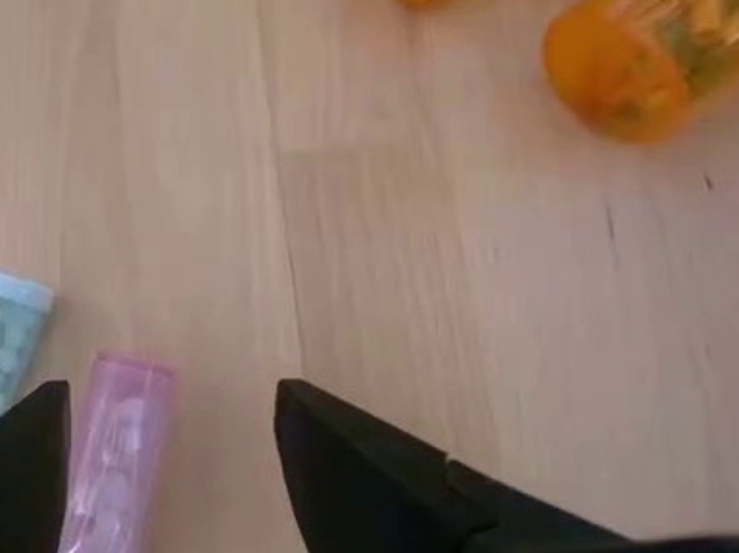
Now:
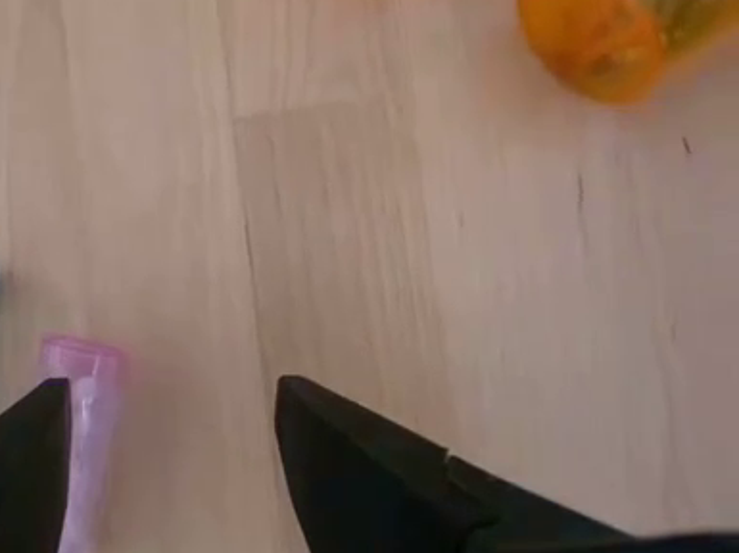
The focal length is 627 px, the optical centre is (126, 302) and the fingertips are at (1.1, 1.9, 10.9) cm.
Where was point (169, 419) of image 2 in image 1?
[216, 439]
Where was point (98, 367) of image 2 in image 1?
[149, 386]
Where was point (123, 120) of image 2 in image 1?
[173, 156]
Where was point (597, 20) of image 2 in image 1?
[621, 66]
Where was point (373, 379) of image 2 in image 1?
[414, 397]
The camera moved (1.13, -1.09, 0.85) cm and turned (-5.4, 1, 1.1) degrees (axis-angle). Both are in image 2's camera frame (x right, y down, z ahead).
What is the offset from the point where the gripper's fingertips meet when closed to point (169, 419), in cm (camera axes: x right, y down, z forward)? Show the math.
Match in image 1: (216, 439)
Lens distortion: small
Without the rotation = (216, 439) rotated by (5.4, -1, -1.1) degrees = (206, 376)
Disparity in y = 376 − 419 = -43 px
Pixels from centre = 376 − 302 = 74 px
Depth = (focal length × move down − pixels from centre × move ahead) ÷ disparity = (627 × (-1.09) − 74 × 0.85) ÷ (-43) = (-683.43 − 62.9) ÷ (-43) = -746.33 ÷ (-43) = 17.4 cm
Right of the camera = (x − centre x) × depth ÷ focal length = (169 − 126) × 17.4 ÷ 627 = 1.2 cm
Down from the camera = (y − centre y) × depth ÷ focal length = (419 − 302) × 17.4 ÷ 627 = 3.2 cm
Offset = (right, down, depth) − fingertips = (1.2, 3.2, 17.4) − (1.1, 1.9, 10.9) = (0.1, 1.3, 6.5) cm
Would closing now pinch that exact spot? no
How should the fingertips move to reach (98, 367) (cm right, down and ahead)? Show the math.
Match in image 1: (149, 386)
Lens distortion: small
Without the rotation = (149, 386) rotated by (5.4, -1, -1.1) degrees = (139, 326)
Disparity in x = 139 − 98 = 41 px
Pixels from centre = 139 − 126 = 13 px
Depth = (focal length × move right − pixels from centre × move ahead) ÷ disparity = (627 × 1.13 − 13 × 0.85) ÷ 41 = (708.51 − 11.05) ÷ 41 = 697.46 ÷ 41 = 17.0 cm
Right of the camera = (x − centre x) × depth ÷ focal length = (98 − 126) × 17.0 ÷ 627 = -0.8 cm
Down from the camera = (y − centre y) × depth ÷ focal length = (367 − 302) × 17.0 ÷ 627 = 1.8 cm
Offset = (right, down, depth) − fingertips = (-0.8, 1.8, 17.0) − (1.1, 1.9, 10.9) = (-1.9, -0.1, 6.1) cm
Would closing now pinch that exact spot? no
